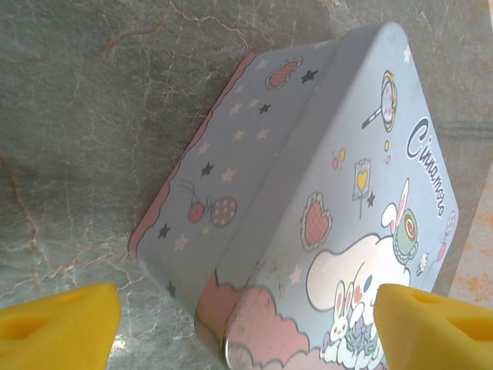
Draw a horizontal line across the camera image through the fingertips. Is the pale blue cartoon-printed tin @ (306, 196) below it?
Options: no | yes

no

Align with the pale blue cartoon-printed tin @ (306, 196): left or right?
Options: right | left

right

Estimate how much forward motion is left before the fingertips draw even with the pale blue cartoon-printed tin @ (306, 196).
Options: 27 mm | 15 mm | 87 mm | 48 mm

15 mm

